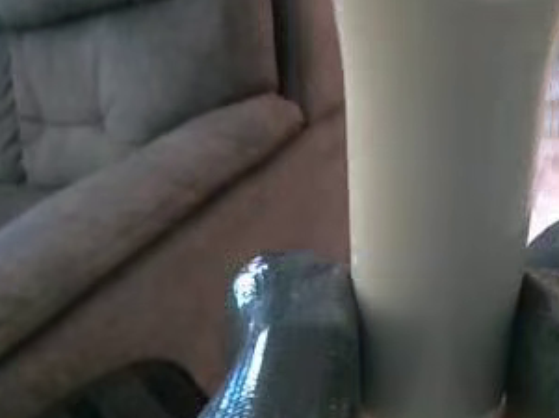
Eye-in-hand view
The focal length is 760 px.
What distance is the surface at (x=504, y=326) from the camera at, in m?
0.085 metres
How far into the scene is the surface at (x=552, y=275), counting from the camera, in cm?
8.6 centimetres
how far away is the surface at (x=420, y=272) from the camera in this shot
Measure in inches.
3.1 inches
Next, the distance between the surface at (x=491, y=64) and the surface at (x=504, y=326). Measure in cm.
3.3 centimetres
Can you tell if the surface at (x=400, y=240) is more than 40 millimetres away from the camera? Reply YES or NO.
YES
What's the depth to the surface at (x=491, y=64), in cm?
6.6 centimetres
